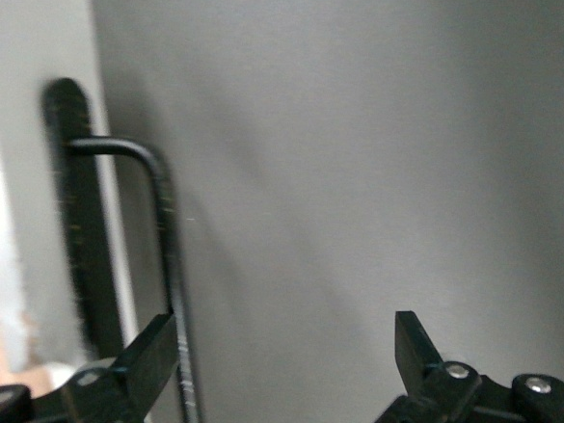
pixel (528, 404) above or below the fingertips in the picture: below
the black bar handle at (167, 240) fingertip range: 6.7cm
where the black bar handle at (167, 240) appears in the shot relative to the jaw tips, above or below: above
